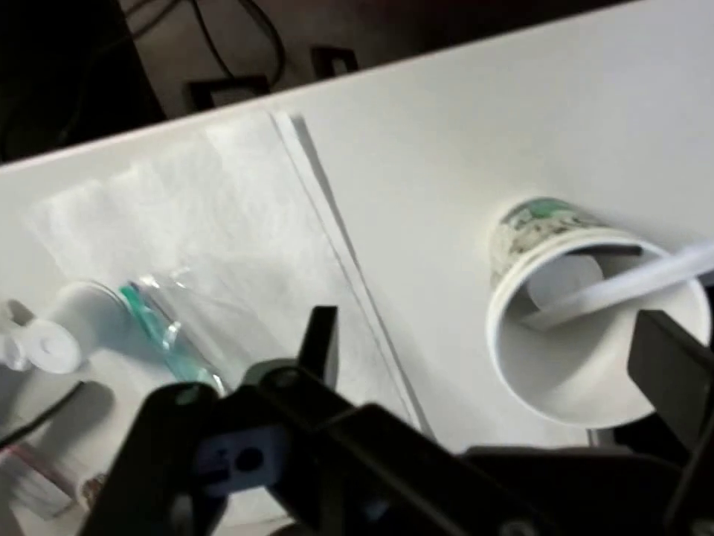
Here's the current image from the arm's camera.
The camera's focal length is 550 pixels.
Determine the distance from pixel <233, 85> to pixel <556, 47>. In m, please. Tell me briefly. Answer: Straight-line distance, pixel <233, 85> to pixel <556, 47>: 0.972 metres.
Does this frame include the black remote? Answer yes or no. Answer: no
Locate a paper napkin and estimate the distance from the camera (m). Answer: <213, 182>, 0.337 metres
Depth of pixel <171, 283> from the viewer? In m, please. Answer in a sentence. Answer: In camera coordinates, pixel <171, 283> has a depth of 0.366 metres.
